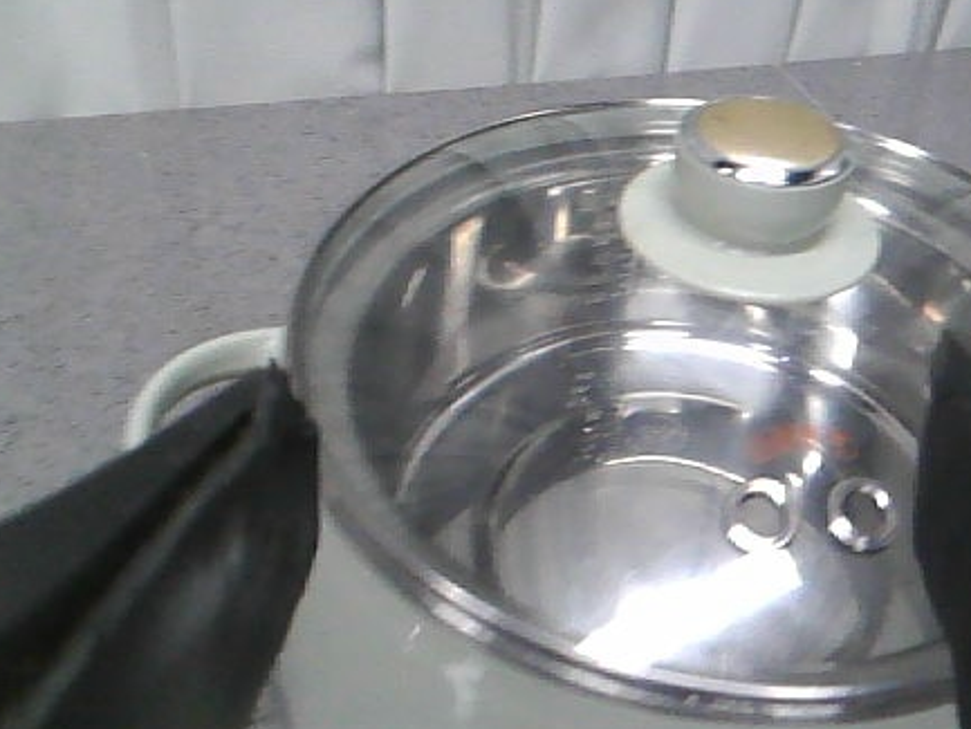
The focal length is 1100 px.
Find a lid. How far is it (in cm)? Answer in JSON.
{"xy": [633, 465], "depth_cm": 38.3}
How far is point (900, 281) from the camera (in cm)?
37.5
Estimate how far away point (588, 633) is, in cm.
21.6
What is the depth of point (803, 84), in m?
0.760
